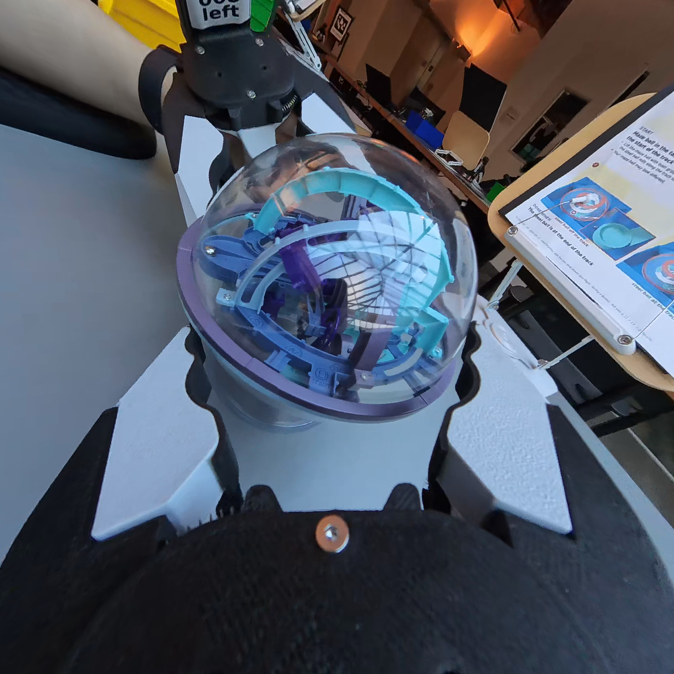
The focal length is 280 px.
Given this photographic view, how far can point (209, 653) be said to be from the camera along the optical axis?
3.8 cm

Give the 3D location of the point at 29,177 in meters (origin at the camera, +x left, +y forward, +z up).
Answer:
(0.238, 0.219, 0.124)

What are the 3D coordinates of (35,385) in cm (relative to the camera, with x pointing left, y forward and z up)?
(15.6, 14.7, -2.5)

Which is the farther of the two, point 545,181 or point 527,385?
point 545,181

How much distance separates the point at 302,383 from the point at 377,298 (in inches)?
1.73

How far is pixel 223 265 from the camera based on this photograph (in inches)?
4.54

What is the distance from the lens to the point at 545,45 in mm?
3817

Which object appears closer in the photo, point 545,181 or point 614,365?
point 545,181

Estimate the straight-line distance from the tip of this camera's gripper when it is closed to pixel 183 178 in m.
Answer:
0.13

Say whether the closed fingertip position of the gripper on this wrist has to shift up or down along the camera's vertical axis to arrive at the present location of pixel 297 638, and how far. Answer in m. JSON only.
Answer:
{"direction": "down", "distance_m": 0.055}

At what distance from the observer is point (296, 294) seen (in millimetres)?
108

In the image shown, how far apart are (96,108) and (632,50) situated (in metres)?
5.47

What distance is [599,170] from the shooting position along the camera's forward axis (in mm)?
373

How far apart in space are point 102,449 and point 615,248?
0.51 m

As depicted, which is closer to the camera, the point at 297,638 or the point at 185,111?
the point at 297,638

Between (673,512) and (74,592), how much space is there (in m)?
3.81

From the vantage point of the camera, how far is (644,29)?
10.158 ft

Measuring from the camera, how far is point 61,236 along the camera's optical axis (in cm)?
20.4

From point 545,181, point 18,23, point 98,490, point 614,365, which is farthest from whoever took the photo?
point 614,365

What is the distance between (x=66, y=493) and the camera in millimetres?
60

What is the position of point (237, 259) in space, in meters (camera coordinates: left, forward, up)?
(0.040, 0.114, 0.031)

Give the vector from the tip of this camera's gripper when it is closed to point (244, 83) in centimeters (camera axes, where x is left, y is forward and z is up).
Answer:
(6.0, 3.5, 15.5)

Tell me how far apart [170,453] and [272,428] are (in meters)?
0.13

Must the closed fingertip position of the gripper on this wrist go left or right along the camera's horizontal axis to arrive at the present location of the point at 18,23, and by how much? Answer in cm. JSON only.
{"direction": "left", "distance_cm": 24.2}

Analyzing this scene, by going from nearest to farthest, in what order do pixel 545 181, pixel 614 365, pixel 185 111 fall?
pixel 185 111
pixel 545 181
pixel 614 365

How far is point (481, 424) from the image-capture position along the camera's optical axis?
0.07 metres
